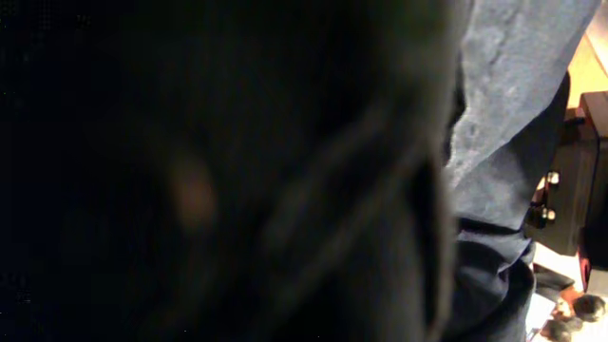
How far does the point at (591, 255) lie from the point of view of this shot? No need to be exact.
Approx. 13 cm

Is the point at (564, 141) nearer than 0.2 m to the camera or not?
Yes

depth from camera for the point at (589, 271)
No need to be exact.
Approx. 13 cm

